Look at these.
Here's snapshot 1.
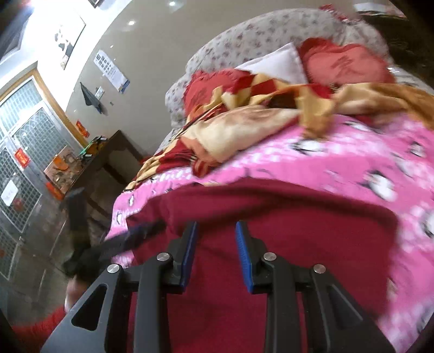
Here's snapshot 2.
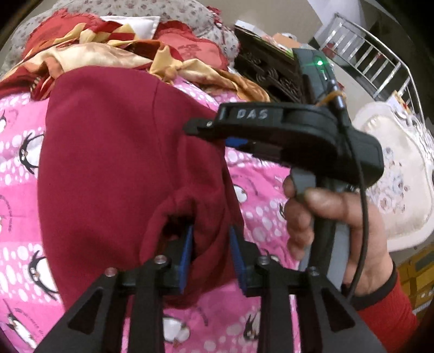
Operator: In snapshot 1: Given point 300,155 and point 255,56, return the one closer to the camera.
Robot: Point 300,155
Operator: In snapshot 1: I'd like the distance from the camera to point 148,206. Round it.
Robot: 13 inches
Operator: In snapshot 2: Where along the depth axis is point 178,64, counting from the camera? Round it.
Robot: 11 inches
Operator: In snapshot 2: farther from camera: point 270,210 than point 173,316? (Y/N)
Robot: Y
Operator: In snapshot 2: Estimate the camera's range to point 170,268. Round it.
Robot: 3 inches
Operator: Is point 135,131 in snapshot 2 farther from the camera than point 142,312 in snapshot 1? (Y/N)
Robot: Y
